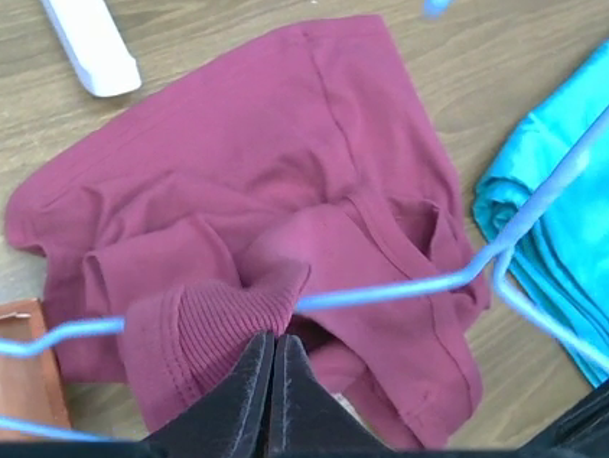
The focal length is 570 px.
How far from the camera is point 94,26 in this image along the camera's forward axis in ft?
1.12

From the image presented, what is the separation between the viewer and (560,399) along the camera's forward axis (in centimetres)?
45.6

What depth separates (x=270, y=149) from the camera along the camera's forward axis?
15.17 inches

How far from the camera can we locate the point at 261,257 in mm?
311

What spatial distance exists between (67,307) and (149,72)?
0.16 m

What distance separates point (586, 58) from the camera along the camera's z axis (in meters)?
0.54

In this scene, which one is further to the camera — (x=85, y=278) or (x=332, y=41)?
(x=332, y=41)

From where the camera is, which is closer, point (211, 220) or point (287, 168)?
point (211, 220)

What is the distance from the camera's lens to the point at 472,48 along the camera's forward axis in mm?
486

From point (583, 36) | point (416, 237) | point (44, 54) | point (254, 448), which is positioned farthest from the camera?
point (583, 36)

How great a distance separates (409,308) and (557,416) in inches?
7.75

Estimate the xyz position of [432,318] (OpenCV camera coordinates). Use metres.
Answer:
(0.084, 0.059, 0.369)

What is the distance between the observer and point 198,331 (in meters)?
0.16

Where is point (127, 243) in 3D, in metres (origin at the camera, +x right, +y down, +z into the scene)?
(-0.096, 0.008, 0.305)

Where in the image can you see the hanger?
(384, 295)

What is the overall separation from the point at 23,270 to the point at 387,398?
234mm

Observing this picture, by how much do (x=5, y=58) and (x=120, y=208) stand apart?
0.374 feet

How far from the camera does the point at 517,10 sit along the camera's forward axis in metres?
0.52
